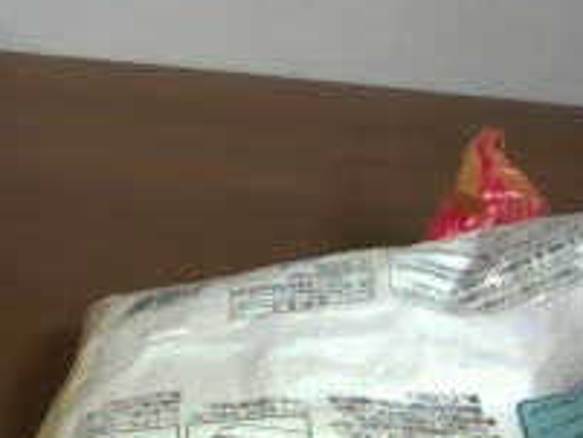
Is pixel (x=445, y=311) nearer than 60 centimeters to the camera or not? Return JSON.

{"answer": true}

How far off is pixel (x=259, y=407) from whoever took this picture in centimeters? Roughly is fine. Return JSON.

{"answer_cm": 25}

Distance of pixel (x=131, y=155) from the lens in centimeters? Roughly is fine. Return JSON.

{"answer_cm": 51}

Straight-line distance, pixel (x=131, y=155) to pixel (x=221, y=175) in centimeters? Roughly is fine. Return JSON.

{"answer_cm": 5}

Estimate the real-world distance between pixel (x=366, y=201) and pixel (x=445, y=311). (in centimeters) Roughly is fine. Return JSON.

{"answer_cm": 23}

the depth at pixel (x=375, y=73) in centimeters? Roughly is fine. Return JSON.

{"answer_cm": 63}

